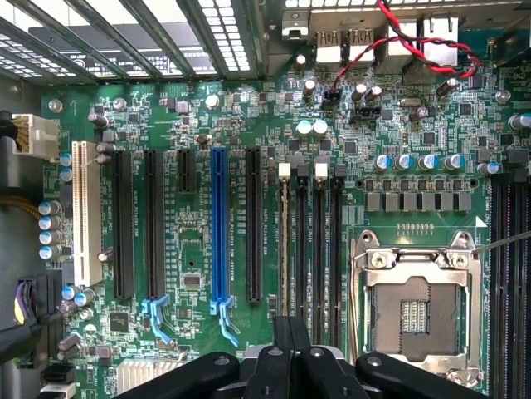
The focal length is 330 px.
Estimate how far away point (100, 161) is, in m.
0.19
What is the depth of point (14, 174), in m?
0.19
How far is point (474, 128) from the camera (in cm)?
19.0
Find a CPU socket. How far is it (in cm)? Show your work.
Pixel: (415, 308)
Edge pixels: (352, 308), (481, 308)
Span in pixels = 481 − 352 = 129 px
True span ≈ 7.6 cm
Distance = focal length × true span ÷ span in pixels = 330 × 7.6 ÷ 129 = 19.4 cm
